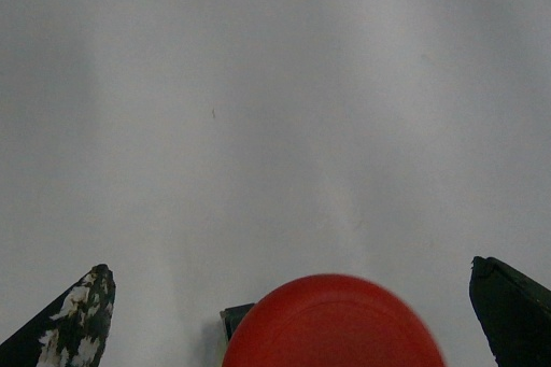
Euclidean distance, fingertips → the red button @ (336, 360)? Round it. Approximately 1 inch.
